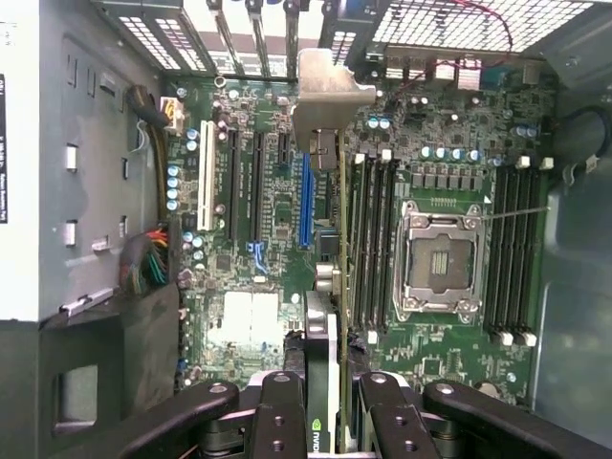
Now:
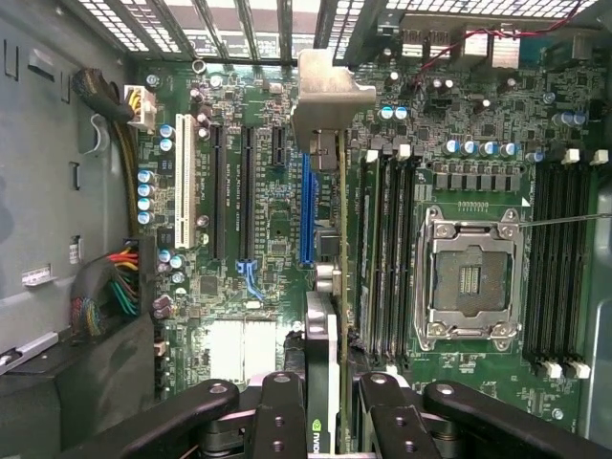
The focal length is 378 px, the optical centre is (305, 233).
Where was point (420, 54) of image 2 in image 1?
[401, 77]
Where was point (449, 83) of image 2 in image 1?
[424, 100]
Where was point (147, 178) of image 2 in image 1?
[176, 172]
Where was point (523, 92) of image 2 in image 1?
[486, 108]
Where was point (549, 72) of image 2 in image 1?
[508, 92]
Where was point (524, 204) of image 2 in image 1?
[486, 201]
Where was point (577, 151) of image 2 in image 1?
[527, 158]
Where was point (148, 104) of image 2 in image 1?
[179, 112]
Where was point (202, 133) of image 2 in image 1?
[221, 136]
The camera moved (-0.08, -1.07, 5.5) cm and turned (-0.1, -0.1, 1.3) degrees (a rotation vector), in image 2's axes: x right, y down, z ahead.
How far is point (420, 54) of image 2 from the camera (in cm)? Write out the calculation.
In image 1: (401, 77)
Lens distortion: small
Without the rotation = (401, 77) rotated by (0.1, 0.1, -1.3) degrees = (398, 74)
Parallax in x = 398 − 420 = -22 px
Pixels from centre = 398 − 305 = 93 px
Depth = (focal length × move right − pixels from centre × move ahead) ÷ parallax = (378 × (-0.08) − 93 × 5.5) ÷ (-22) = (-30.24 − 511.5) ÷ (-22) = -541.74 ÷ (-22) = 24.6 cm
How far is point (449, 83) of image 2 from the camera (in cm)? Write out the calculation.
In image 1: (424, 100)
Lens distortion: small
Without the rotation = (424, 100) rotated by (0.1, 0.1, -1.3) degrees = (422, 97)
Parallax in x = 422 − 449 = -27 px
Pixels from centre = 422 − 305 = 117 px
Depth = (focal length × move right − pixels from centre × move ahead) ÷ parallax = (378 × (-0.08) − 117 × 5.5) ÷ (-27) = (-30.24 − 643.5) ÷ (-27) = -673.74 ÷ (-27) = 25.0 cm
